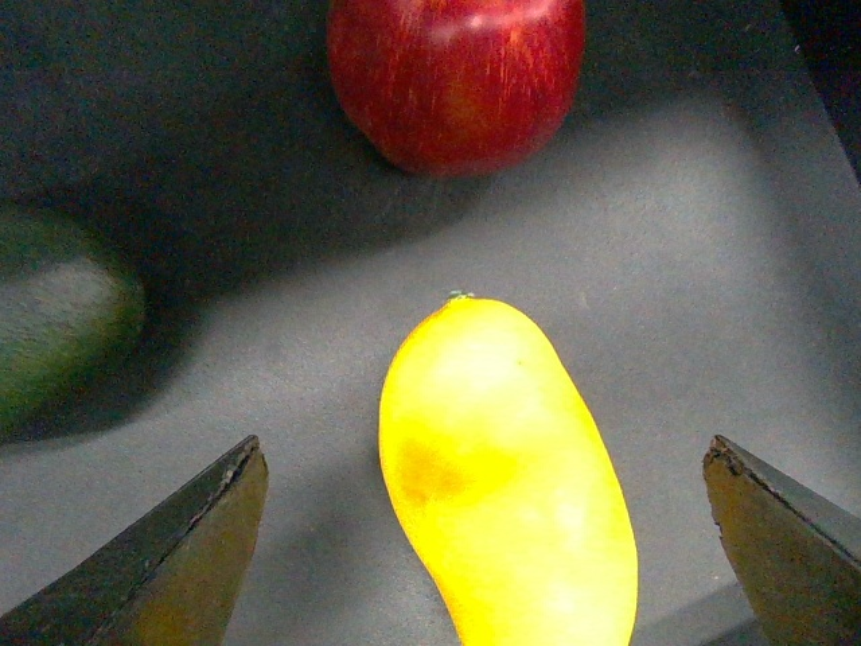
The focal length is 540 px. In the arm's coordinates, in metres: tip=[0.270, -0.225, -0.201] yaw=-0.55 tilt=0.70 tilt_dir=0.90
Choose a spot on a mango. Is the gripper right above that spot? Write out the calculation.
Mango: pixel (505, 446)
Where the gripper would land: (451, 443)
Offset right in the image ≈ 0.012 m
Offset up in the image ≈ -0.001 m
Image right, in the arm's axes = (cos(yaw), sin(yaw)) = (cos(-0.55), sin(-0.55)) = (0.853, -0.523)
Image up, in the arm's axes = (-sin(yaw), cos(yaw)) = (0.523, 0.853)
Move = offset right × image right + offset up × image up = 0.012 × (0.853, -0.523) + (-0.001) × (0.523, 0.853) = (0.010, -0.007) m
Goal = tip + move = (0.270, -0.225) + (0.010, -0.007) = (0.280, -0.232) m
Distance to move = √(0.010² + (-0.007)²) = 0.012 m
Lined up (within 0.02 m)? 0.012 < 0.02, so yes
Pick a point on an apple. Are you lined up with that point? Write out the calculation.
Apple: pixel (458, 69)
Where the gripper would land: (451, 443)
Offset right in the image ≈ -0.002 m
Offset up in the image ≈ 0.086 m
Image right, in the arm's axes = (cos(yaw), sin(yaw)) = (cos(-0.55), sin(-0.55)) = (0.853, -0.523)
Image up, in the arm's axes = (-sin(yaw), cos(yaw)) = (0.523, 0.853)
Move = offset right × image right + offset up × image up = -0.002 × (0.853, -0.523) + 0.086 × (0.523, 0.853) = (0.043, 0.074) m
Goal = tip + move = (0.270, -0.225) + (0.043, 0.074) = (0.313, -0.151) m
Distance to move = √(0.043² + 0.074²) = 0.086 m
Lined up (within 0.02 m)? 0.086 ≥ 0.02, so no
